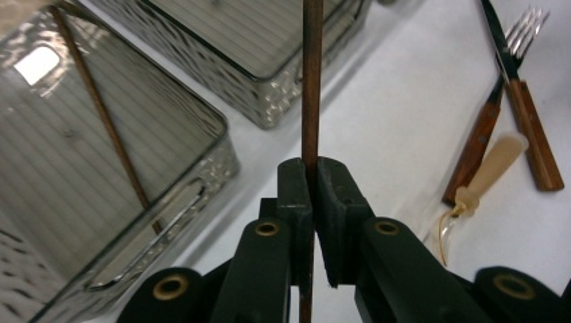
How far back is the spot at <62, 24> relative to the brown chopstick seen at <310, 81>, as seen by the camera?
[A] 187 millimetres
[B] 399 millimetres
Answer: A
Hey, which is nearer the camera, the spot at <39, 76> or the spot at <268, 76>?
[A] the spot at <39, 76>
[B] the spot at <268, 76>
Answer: B
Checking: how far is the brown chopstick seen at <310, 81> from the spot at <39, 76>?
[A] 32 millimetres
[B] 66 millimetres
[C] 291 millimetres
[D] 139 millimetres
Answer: C
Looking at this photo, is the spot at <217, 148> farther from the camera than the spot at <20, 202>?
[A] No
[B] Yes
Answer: A
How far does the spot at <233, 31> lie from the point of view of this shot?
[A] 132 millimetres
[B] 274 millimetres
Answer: B
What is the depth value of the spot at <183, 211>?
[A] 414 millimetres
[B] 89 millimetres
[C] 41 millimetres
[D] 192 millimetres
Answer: D
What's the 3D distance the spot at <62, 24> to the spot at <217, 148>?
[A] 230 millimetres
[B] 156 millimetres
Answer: A
